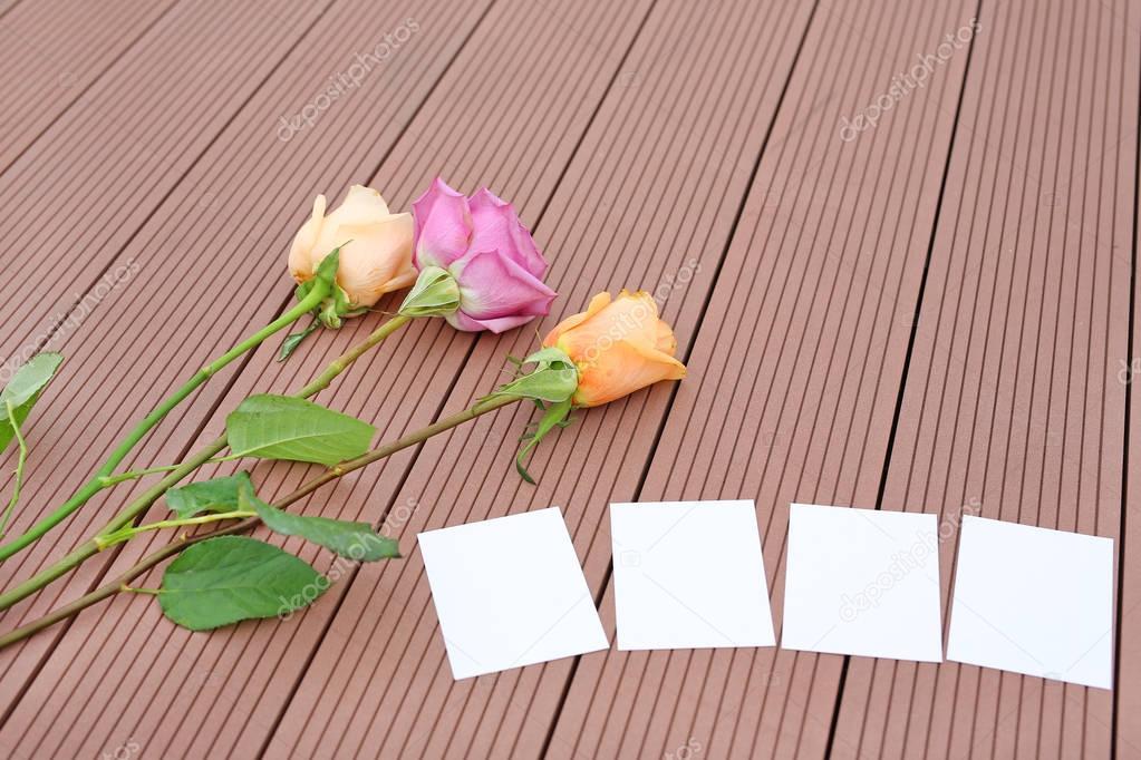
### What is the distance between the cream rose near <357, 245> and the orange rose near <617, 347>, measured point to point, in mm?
That's roughly 149 millimeters.

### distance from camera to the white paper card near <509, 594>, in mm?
Maybe 815 millimeters.

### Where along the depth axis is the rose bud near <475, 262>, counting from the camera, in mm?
About 833 millimeters from the camera.

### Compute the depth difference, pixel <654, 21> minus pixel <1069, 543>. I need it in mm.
Pixel <654, 21> sits 264 millimeters further back.

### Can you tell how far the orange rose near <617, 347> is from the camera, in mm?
Roughly 820 millimeters.

